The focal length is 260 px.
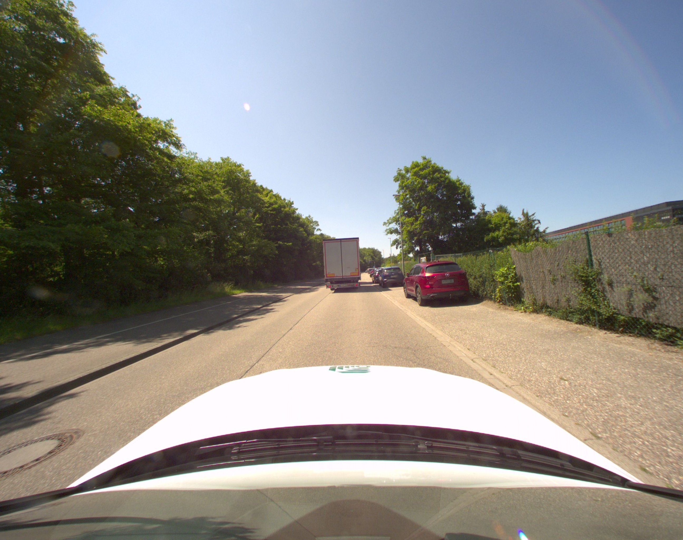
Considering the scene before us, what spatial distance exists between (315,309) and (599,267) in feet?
27.2

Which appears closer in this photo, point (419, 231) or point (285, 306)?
point (285, 306)

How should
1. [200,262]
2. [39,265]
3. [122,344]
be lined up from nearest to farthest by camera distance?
[122,344] → [39,265] → [200,262]

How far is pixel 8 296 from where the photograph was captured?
9.27 metres

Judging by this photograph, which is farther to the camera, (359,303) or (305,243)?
(305,243)

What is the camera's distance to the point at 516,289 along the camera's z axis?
24.2 feet

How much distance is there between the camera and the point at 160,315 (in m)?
10.6

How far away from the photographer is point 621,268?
14.0ft

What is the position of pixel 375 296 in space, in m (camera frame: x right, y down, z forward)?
(1.62, 1.53, 14.25)

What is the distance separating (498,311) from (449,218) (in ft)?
82.8

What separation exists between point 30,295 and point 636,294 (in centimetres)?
1763

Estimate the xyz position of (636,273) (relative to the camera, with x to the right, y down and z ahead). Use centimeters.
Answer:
(462, 8, 407)

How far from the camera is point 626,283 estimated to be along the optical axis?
4.24 m

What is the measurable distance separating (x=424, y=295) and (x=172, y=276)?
17.5 meters

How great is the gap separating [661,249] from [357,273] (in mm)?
14409

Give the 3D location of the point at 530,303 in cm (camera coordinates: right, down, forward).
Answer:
(475, 90, 659)

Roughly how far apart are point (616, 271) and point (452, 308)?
442 centimetres

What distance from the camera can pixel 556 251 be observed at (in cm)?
569

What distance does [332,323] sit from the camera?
23.8ft

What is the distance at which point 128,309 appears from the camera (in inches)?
449

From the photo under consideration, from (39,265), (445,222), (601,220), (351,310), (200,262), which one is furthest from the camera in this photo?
(445,222)

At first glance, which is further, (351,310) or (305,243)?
(305,243)

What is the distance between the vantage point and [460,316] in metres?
7.21
